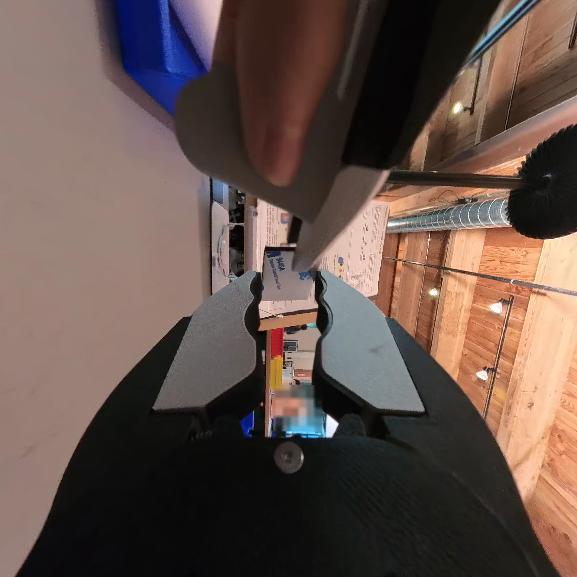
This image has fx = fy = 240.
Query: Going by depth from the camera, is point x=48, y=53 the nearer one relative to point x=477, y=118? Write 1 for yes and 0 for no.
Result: 1
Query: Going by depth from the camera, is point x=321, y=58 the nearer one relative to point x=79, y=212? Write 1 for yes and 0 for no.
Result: 1
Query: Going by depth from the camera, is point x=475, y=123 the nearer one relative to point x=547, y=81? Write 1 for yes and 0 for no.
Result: 0
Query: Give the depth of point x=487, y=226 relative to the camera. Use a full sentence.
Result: In this image, the depth of point x=487, y=226 is roughly 7.4 feet.
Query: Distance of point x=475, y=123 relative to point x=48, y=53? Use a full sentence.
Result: The direct distance between point x=48, y=53 and point x=475, y=123 works out to 15.8 feet.
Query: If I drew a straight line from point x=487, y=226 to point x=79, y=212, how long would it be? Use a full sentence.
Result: From point x=487, y=226 to point x=79, y=212 it is 9.6 feet.
